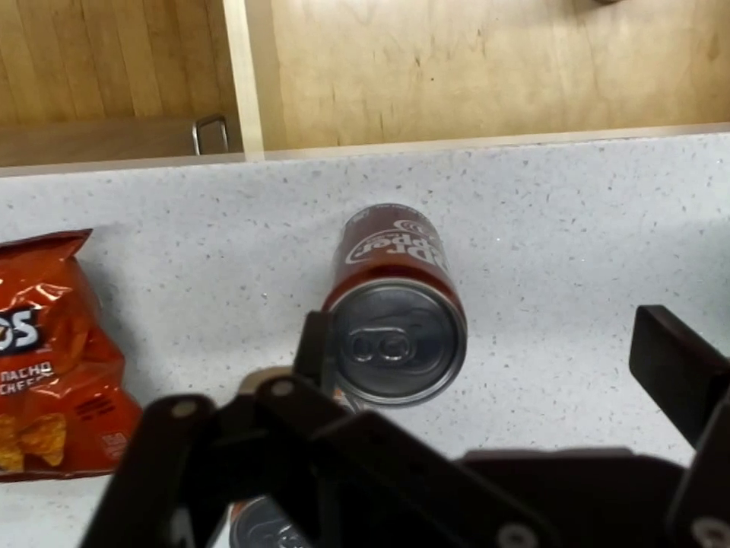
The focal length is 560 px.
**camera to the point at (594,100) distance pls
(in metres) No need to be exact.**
0.42 m

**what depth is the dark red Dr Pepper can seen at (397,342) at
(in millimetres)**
202 mm

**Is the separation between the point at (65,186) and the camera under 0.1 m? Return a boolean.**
False

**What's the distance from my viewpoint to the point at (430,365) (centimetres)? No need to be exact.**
20 cm

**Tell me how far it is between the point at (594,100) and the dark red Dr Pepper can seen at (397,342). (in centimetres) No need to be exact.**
31 cm

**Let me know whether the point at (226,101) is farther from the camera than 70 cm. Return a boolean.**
True

